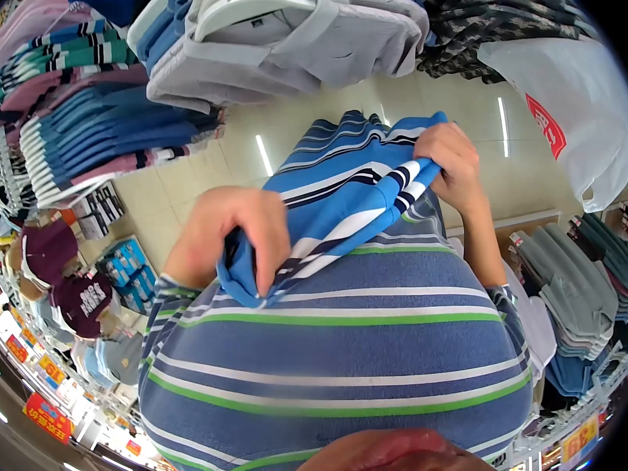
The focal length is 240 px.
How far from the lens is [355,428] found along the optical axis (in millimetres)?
118

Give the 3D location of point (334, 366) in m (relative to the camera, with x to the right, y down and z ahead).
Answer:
(0.017, 0.093, 0.153)

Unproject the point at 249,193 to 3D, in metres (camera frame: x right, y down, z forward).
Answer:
(-0.055, -0.036, 0.197)

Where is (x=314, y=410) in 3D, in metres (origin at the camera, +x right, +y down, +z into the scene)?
(0.003, 0.118, 0.131)

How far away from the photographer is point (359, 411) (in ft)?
0.419

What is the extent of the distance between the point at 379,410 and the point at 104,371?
2319 mm

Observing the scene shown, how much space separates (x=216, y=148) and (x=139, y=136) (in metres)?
1.075

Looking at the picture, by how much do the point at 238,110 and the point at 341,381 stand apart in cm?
126.0

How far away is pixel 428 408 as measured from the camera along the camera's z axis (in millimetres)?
122

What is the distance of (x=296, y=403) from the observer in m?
0.136

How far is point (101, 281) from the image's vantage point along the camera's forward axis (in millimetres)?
1308

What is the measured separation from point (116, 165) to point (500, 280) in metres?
0.772

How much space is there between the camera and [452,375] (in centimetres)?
13.7

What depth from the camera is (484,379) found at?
133 millimetres

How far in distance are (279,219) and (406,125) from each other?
0.282m

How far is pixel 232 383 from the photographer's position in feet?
0.496

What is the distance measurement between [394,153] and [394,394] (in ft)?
0.915

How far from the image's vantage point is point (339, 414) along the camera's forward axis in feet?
0.420
